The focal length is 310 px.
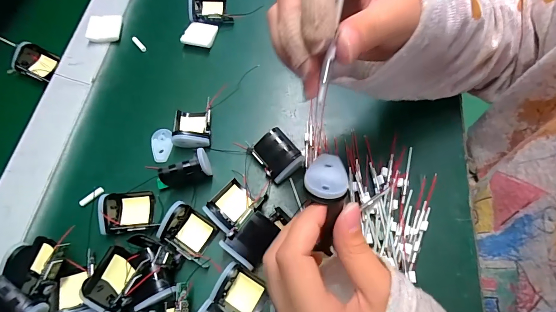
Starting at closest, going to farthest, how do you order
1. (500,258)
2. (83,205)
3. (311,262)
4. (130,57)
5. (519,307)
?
(311,262), (519,307), (500,258), (83,205), (130,57)

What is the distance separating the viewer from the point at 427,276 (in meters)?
0.26

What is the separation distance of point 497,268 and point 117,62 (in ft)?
1.40

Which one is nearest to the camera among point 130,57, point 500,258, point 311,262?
point 311,262

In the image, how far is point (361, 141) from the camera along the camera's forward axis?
0.994 ft

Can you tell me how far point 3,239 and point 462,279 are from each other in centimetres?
40.1

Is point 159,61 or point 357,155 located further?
point 159,61

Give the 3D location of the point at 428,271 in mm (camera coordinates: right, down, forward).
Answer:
(125, 96, 257)

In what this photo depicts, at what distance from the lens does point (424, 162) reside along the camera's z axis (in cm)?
29.7

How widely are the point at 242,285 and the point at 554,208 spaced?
236 mm

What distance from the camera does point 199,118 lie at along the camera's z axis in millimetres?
324

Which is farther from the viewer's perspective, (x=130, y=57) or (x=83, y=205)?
(x=130, y=57)

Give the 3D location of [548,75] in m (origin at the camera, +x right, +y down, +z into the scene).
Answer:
(0.213, -0.064, 0.244)

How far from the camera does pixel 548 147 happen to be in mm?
224

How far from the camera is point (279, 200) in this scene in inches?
11.45

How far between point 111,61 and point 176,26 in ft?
0.29

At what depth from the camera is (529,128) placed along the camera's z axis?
0.28 m

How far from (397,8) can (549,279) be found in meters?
0.20

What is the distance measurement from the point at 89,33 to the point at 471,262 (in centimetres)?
45.6

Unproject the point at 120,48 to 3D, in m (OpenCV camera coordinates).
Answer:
(-0.184, -0.126, 0.361)

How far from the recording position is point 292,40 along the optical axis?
138 mm

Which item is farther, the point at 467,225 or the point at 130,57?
the point at 130,57

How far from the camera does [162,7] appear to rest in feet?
1.29
